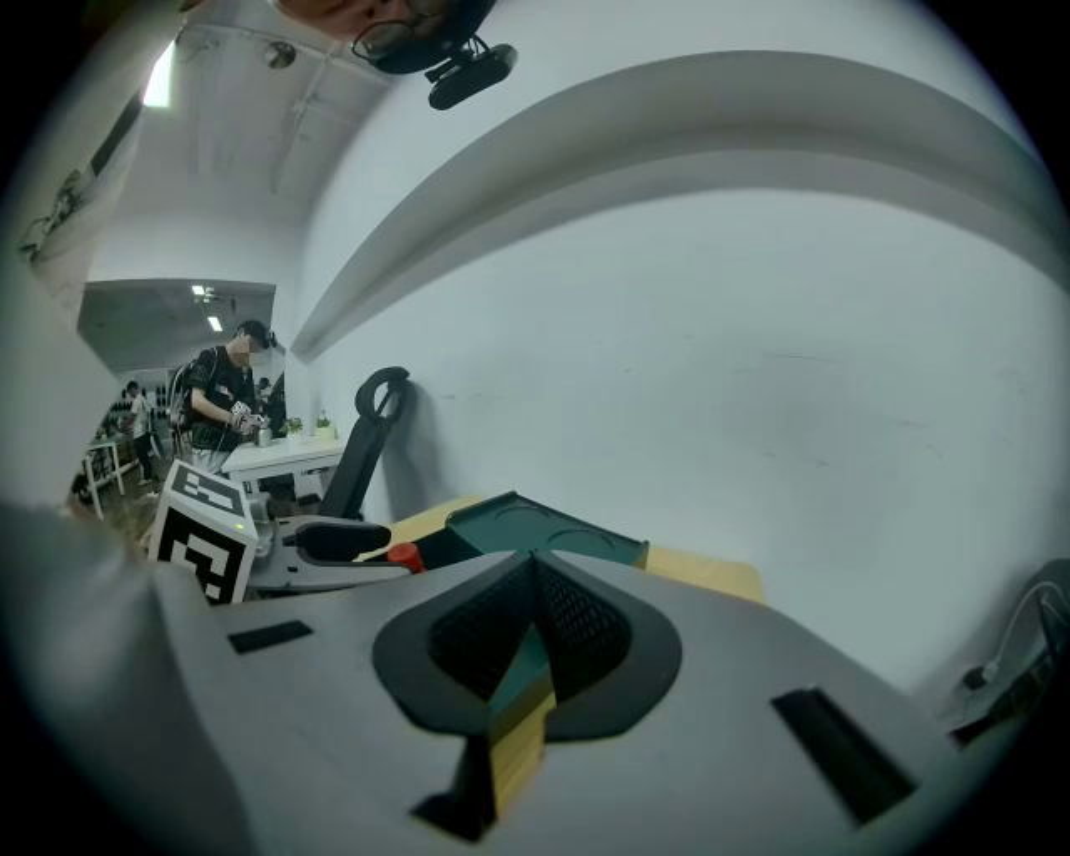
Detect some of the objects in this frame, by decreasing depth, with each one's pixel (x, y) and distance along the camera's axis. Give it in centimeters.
dark green tray: [512, 520]; 36.0 cm
red plastic object: [407, 554]; 20.4 cm

